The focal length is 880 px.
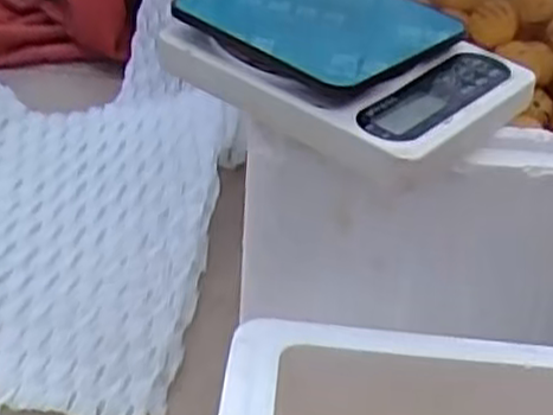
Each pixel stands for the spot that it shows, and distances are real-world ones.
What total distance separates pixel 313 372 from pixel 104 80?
72.6cm

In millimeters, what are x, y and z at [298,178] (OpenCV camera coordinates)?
(12, -15, 461)

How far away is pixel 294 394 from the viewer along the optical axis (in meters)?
0.447

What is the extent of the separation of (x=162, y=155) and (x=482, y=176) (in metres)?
0.496

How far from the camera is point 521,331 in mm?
523

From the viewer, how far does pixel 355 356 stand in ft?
1.398

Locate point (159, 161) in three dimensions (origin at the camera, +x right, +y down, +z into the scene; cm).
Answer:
(-11.5, -4.5, 88.9)

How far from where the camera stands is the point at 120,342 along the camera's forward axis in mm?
721

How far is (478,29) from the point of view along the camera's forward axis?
3.135 feet

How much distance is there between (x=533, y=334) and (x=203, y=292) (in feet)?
1.124

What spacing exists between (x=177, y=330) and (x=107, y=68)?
0.448 metres

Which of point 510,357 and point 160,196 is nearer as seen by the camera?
point 510,357

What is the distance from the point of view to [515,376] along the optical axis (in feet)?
1.392

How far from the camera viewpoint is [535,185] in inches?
18.13

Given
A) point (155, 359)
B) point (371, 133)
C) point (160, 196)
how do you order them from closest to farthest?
point (371, 133), point (155, 359), point (160, 196)

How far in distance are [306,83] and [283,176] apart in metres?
0.059

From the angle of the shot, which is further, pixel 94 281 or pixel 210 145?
pixel 210 145

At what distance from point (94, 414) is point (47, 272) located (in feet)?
0.552

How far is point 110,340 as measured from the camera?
727 millimetres

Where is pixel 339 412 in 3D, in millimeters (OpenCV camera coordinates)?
(32, 105, 452)

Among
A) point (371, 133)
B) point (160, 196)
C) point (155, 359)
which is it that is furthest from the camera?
point (160, 196)

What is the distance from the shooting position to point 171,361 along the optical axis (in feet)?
2.398
